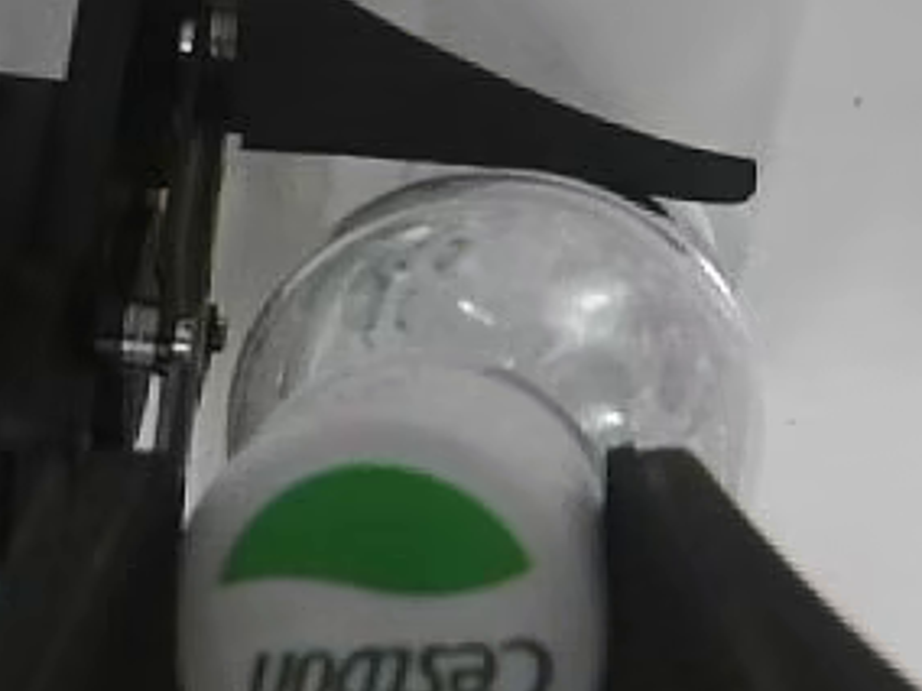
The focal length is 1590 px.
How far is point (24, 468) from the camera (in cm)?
18.0
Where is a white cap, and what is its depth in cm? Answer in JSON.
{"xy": [394, 627], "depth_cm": 10.4}
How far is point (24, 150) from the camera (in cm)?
18.0
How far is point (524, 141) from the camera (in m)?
0.194
